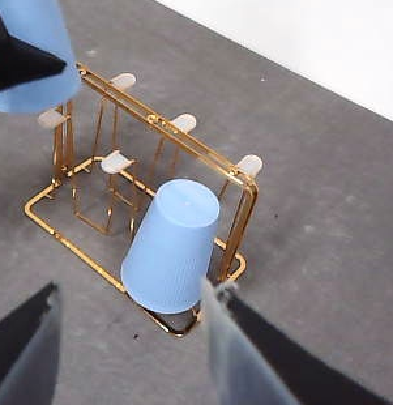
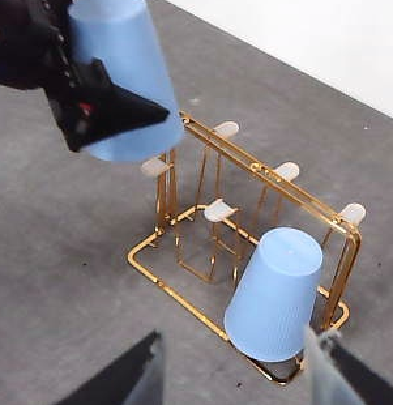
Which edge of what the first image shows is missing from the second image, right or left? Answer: right
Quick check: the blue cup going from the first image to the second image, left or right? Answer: right
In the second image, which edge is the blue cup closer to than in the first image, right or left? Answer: right
